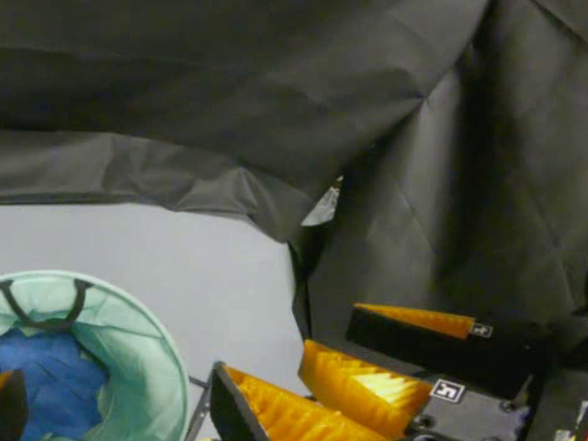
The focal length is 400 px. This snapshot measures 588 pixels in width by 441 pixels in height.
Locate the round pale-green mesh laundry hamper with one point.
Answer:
(147, 375)

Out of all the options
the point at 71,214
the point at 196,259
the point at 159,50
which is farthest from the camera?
the point at 196,259

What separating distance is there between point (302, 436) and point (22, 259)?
0.865 m

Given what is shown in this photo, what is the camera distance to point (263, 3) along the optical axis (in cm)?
57.5

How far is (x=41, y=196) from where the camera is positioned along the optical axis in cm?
77.5

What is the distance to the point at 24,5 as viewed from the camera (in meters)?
0.385

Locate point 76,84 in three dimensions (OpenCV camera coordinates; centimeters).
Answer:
(-35.6, -27.1, 55.9)

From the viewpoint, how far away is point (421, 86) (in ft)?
2.872

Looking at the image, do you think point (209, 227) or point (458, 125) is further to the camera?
point (209, 227)

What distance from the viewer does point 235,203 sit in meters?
1.083

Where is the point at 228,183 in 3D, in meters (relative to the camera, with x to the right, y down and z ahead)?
(-0.173, -0.109, 1.027)

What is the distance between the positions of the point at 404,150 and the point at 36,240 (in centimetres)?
91.6

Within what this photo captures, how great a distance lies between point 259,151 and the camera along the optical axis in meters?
0.941

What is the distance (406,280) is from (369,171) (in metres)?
0.312

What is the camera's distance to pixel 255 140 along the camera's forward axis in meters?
0.896

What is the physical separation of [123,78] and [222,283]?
64.6 centimetres

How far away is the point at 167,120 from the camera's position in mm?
731

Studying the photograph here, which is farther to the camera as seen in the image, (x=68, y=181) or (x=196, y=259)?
(x=196, y=259)
